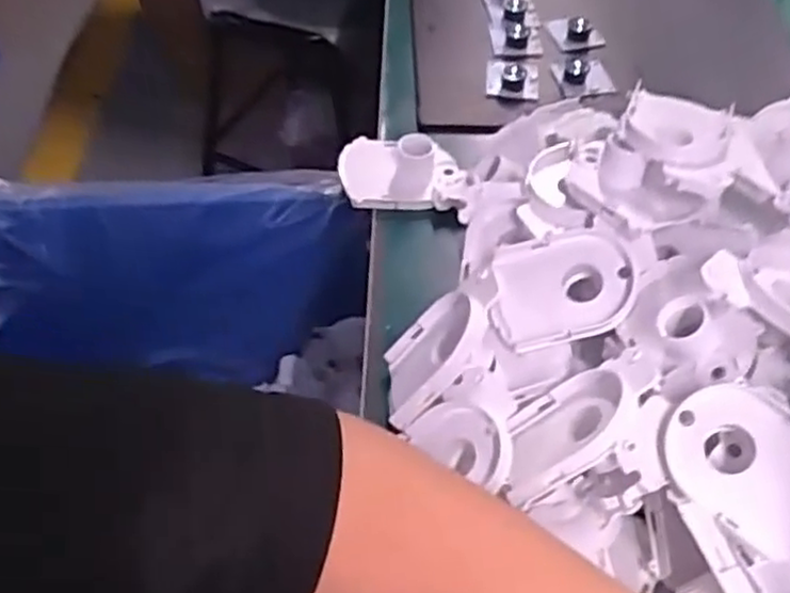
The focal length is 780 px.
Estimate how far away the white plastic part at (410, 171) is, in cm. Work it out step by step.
Opposite edges: (337, 171), (467, 171)
Physical size ≈ 9.8 cm
Size in the image = 467 − 337 = 130 px
Depth = focal length × physical size ÷ size in the image = 780 × 9.8 ÷ 130 = 58.8 cm
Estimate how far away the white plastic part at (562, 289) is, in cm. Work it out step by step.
Opposite edges: (493, 305), (635, 273)
Physical size ≈ 8.7 cm
Size in the image = √((635 − 493)² + (305 − 273)²) = 146 px
Depth = focal length × physical size ÷ size in the image = 780 × 8.7 ÷ 146 = 46.5 cm
